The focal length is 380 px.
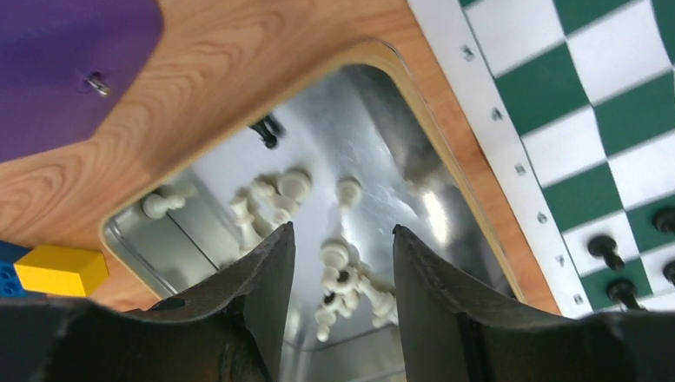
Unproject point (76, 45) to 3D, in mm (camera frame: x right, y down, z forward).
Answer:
(-110, -61, 159)

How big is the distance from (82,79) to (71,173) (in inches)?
4.29

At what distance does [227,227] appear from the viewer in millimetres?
249

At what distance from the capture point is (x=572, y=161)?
0.207 metres

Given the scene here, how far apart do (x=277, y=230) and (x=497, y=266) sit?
0.567 feet

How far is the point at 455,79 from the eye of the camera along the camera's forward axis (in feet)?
0.642

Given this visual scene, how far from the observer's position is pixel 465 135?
0.209 metres

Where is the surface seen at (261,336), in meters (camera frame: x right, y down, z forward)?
(-0.017, 0.033, 0.086)

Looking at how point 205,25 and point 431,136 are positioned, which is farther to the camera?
point 205,25

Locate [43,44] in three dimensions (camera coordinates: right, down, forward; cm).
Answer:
(-11.2, -5.6, 14.5)

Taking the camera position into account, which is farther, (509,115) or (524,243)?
(524,243)

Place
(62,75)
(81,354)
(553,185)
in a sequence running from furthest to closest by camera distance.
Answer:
(553,185)
(62,75)
(81,354)

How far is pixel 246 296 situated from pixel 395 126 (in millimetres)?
153

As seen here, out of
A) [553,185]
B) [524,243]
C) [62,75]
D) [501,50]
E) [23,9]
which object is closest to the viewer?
[23,9]

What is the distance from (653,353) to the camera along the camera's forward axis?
3.2 centimetres

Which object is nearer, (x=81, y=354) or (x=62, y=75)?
(x=81, y=354)

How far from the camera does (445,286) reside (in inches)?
3.43

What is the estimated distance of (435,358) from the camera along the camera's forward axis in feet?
0.254

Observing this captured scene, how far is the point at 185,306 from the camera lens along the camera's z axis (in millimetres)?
72

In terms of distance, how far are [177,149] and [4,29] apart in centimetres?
11.3

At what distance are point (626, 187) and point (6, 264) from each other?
1.389ft

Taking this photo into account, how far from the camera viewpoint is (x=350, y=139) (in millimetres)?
217

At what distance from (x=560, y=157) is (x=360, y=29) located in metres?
0.131
